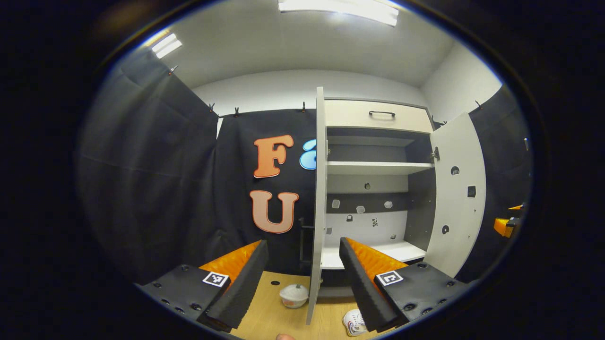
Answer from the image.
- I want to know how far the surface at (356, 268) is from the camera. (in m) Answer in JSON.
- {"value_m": 0.085}
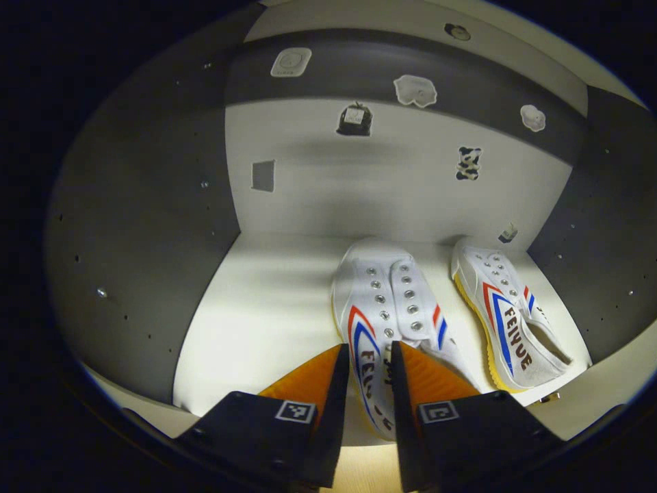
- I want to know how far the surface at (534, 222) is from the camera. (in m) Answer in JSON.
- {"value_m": 0.248}
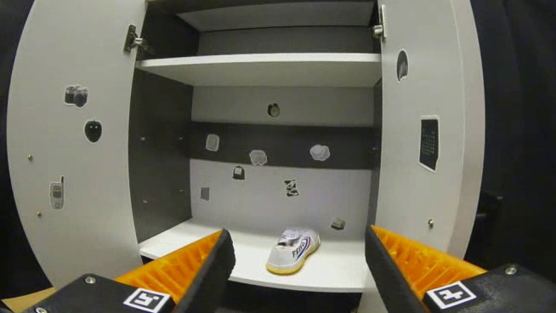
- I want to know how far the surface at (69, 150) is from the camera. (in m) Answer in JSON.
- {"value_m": 0.333}
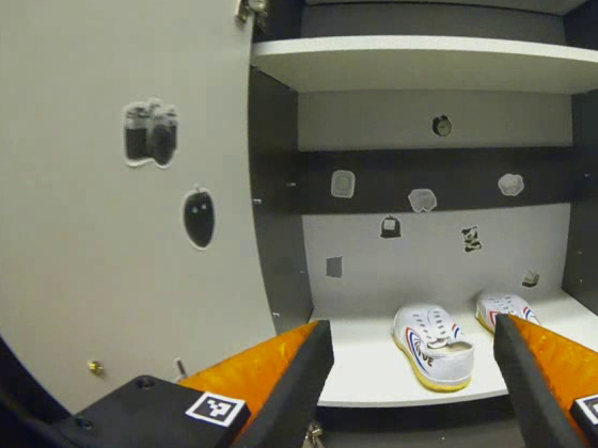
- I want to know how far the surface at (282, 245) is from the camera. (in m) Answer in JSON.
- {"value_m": 0.484}
